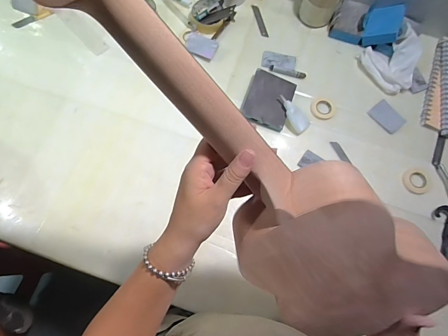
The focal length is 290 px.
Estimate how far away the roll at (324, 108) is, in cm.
65.1
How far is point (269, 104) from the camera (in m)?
0.625
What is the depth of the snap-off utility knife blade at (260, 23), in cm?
70.6
